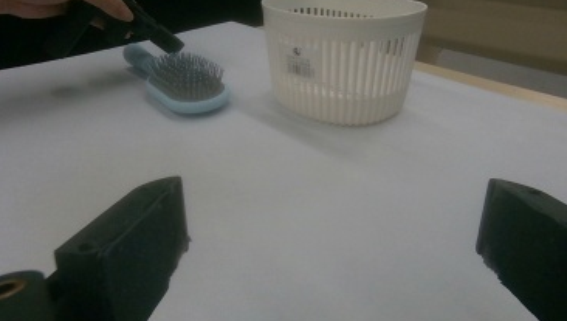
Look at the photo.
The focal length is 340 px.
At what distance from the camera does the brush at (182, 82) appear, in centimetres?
The brush at (182, 82) sits about 36.2 cm away.
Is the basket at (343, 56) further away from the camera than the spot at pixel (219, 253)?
yep
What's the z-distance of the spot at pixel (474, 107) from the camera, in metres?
Looks like 0.355 m.
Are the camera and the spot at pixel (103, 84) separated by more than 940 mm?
nope
